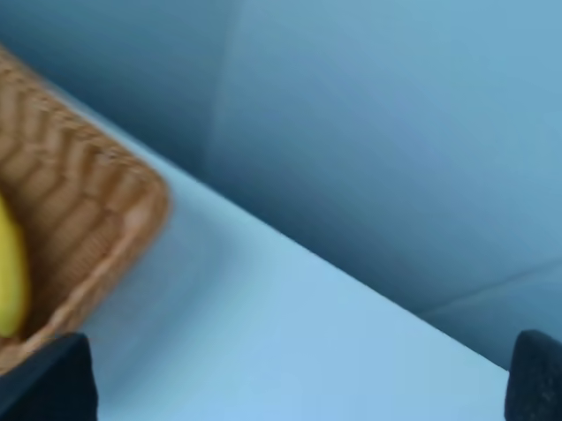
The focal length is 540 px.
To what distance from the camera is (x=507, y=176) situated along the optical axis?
1.545ft

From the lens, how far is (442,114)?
0.454 m

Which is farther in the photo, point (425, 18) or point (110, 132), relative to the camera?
point (110, 132)

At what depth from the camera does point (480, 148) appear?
46.3 centimetres

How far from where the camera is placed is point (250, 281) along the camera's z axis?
1.663 ft

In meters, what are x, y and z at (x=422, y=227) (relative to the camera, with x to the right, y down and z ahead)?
(0.155, 0.018, 0.587)

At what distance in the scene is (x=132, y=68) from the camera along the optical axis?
618mm

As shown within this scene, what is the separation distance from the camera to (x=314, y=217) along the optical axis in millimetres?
681

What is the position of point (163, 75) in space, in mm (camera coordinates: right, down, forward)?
(-131, -150, 600)

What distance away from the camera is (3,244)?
413mm

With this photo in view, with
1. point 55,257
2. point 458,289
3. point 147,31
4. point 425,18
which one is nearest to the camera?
point 425,18

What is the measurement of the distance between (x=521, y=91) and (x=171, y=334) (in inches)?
13.63

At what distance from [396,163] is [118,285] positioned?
0.284 metres

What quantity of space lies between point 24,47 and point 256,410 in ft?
1.771

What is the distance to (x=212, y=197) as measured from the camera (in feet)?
1.710

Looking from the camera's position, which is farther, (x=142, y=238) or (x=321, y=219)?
(x=321, y=219)

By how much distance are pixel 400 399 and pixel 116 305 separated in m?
0.275

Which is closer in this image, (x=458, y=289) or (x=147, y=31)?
(x=147, y=31)

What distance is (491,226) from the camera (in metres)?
0.529

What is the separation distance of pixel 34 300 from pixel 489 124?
1.304ft

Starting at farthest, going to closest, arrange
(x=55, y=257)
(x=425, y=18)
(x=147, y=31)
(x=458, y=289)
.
(x=458, y=289) → (x=147, y=31) → (x=55, y=257) → (x=425, y=18)

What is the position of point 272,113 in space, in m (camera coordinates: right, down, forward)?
(-0.009, -0.102, 0.563)

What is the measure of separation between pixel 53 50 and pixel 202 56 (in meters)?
0.238
